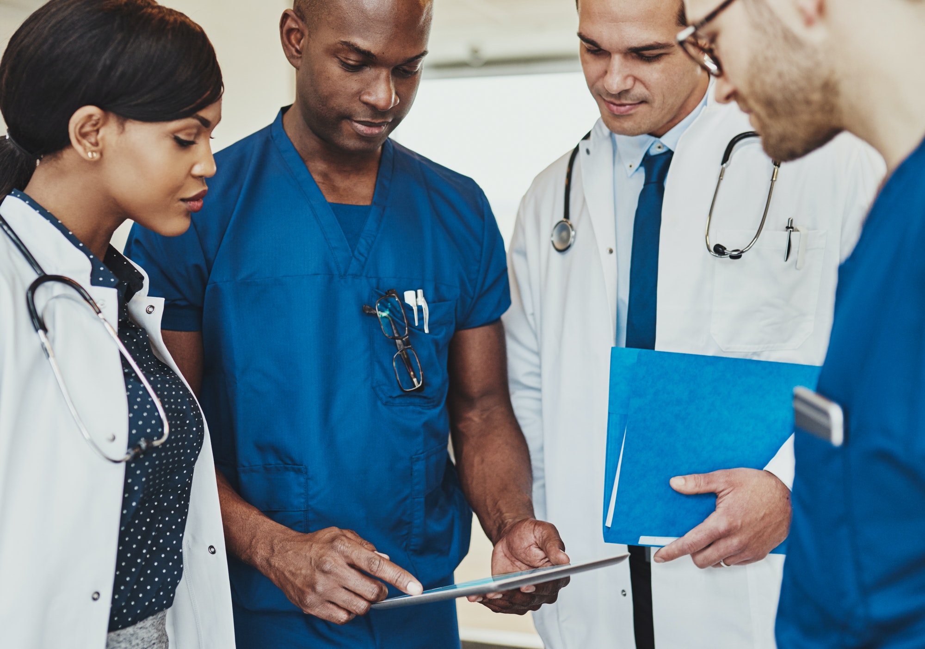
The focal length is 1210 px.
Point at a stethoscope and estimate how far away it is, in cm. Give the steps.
Pixel: (717, 250)
Endpoints: (552, 226), (772, 193)
Size in pixels = sqrt((772 - 552)**2 + (226 - 193)**2) = 222 px
Real size ~ 30.4 cm
Depth = focal length * real size / size in pixels = 1210 * 30.4 / 222 = 165.7 cm
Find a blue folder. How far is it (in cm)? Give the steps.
Pixel: (687, 435)
Endpoints: (604, 509), (781, 362)
Size in pixels = sqrt((781 - 604)**2 + (509 - 362)**2) = 230 px
Real size ~ 26.3 cm
Depth = focal length * real size / size in pixels = 1210 * 26.3 / 230 = 138.4 cm
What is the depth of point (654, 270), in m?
1.587
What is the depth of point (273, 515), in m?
1.464
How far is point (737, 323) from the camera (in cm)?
154.2
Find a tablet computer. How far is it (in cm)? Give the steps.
Pixel: (498, 583)
Endpoints: (373, 607), (628, 555)
Size in pixels = sqrt((628 - 373)**2 + (607 - 555)**2) = 260 px
Real size ~ 25.9 cm
Depth = focal length * real size / size in pixels = 1210 * 25.9 / 260 = 120.5 cm
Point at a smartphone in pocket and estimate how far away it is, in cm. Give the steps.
Pixel: (818, 416)
Endpoints: (793, 392), (843, 440)
Size in pixels = sqrt((843 - 793)**2 + (440 - 392)**2) = 69 px
Real size ~ 5.6 cm
Depth = focal length * real size / size in pixels = 1210 * 5.6 / 69 = 98.2 cm
